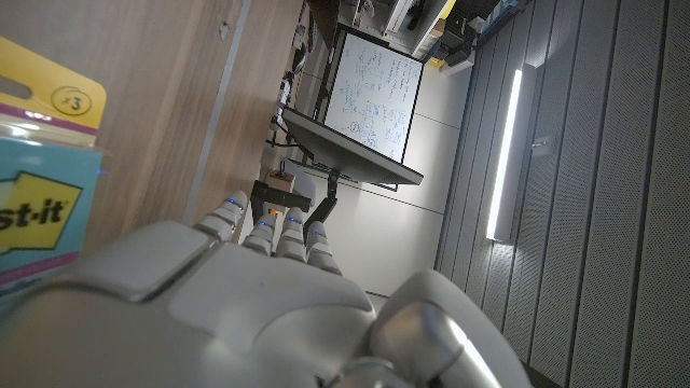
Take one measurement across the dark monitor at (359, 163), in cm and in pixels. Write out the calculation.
Real size ≈ 32.4 cm
Edges: (288, 127), (400, 184)
Apparent size = √((400 - 288)² + (184 - 127)²) = 126 px
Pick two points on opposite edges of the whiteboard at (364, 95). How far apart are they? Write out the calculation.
Real size ≈ 70.7 cm
Edges: (333, 88), (413, 107)
Apparent size = √((413 - 333)² + (107 - 88)²) = 82 px
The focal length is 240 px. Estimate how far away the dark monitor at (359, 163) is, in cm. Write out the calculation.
Distance = focal length · real size / apparent size = 240 · 32.4 / 126 = 61.7 cm
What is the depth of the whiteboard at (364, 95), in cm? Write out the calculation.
Distance = focal length · real size / apparent size = 240 · 70.7 / 82 = 206.9 cm
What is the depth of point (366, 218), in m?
2.325
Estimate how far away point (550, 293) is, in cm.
134.3
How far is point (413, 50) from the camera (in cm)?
209.0
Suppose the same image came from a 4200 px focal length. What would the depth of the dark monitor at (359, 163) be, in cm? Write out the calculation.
Distance = focal length · real size / apparent size = 4200 · 32.4 / 126 = 1080.0 cm
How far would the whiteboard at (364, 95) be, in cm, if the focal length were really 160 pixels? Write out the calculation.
Distance = focal length · real size / apparent size = 160 · 70.7 / 82 = 138.0 cm
